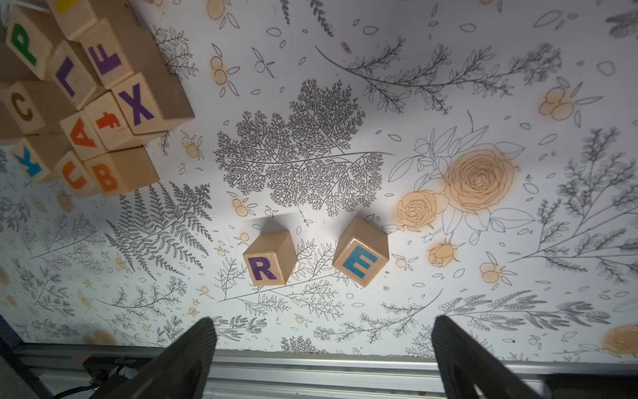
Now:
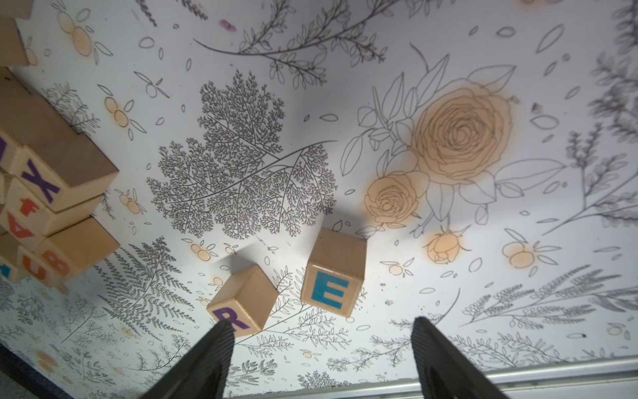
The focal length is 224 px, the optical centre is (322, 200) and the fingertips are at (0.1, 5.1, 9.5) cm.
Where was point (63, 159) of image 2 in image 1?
[161, 92]
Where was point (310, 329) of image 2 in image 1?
[312, 297]
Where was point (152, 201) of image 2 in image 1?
[215, 151]
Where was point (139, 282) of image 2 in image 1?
[161, 218]
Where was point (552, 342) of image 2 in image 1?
[492, 343]
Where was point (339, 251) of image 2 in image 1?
[371, 235]
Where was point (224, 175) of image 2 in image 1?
[292, 151]
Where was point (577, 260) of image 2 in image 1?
[524, 285]
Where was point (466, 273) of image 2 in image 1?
[451, 277]
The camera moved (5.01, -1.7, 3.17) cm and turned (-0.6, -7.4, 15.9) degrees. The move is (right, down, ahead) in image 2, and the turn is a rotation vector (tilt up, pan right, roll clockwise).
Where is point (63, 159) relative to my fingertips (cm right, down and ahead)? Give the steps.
Match in image 1: (161, 92)
Lens distortion: small
With the camera's turn undone = (161, 92) rotated by (0.6, 7.4, -15.9) degrees = (180, 139)
Parallax in x = 180 - 63 = 117 px
Pixels from centre = 180 - 322 = -142 px
Depth = (focal length * move right - pixels from centre * move ahead) / parallax = (224 * 5.01 - (-142) * 3.17) / 117 = (1122.24 - (-450.14)) / 117 = 1572.38 / 117 = 13.4 cm
Right of the camera ≈ -15.6 cm
Down from the camera ≈ -2.3 cm
Offset = (right, down, depth) - fingertips = (-15.6, -2.3, 13.4) - (0.1, 5.1, 9.5) = (-15.7, -7.4, 3.9) cm
Between the fingers? no
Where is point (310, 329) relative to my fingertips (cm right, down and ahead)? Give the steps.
Match in image 1: (312, 297)
Lens distortion: small
With the camera's turn undone = (312, 297) rotated by (0.6, 7.4, -15.9) degrees = (367, 290)
Parallax in x = 367 - 310 = 57 px
Pixels from centre = 367 - 322 = 45 px
Depth = (focal length * move right - pixels from centre * move ahead) / parallax = (224 * 5.01 - 45 * 3.17) / 57 = (1122.24 - 142.65) / 57 = 979.59 / 57 = 17.2 cm
Right of the camera ≈ -0.9 cm
Down from the camera ≈ 9.3 cm
Offset = (right, down, depth) - fingertips = (-0.9, 9.3, 17.2) - (0.1, 5.1, 9.5) = (-1.0, 4.2, 7.7) cm
Between the fingers? no
